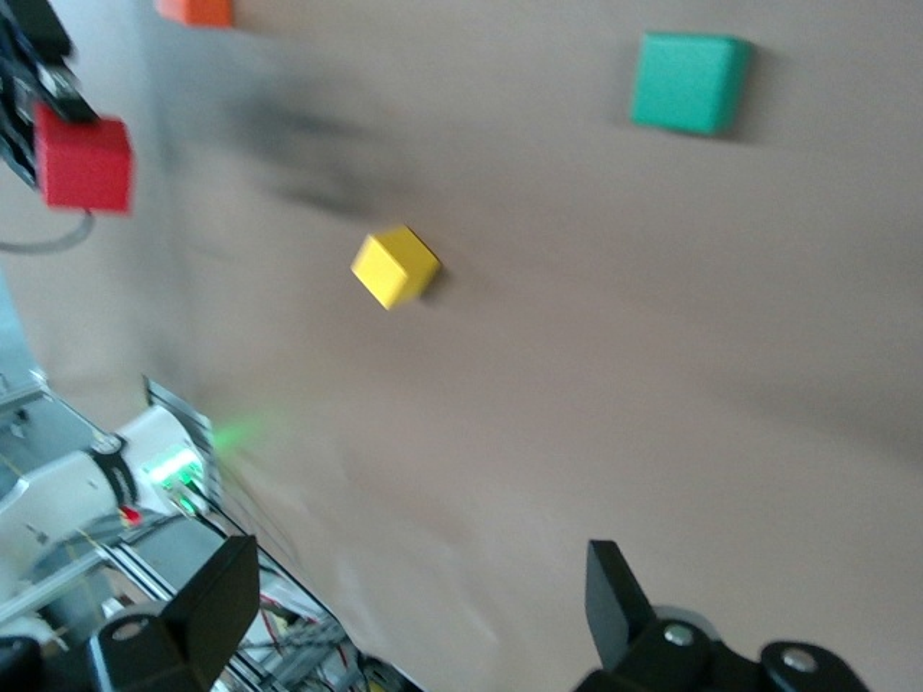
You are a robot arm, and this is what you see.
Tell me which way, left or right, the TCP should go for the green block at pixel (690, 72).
Should be right.
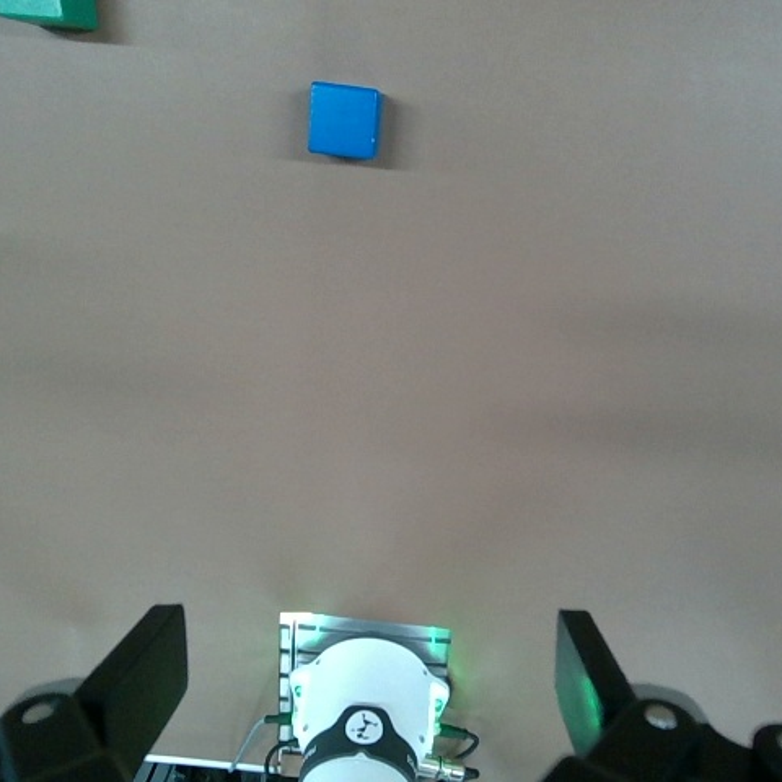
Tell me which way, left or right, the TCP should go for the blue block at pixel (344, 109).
Should be left.
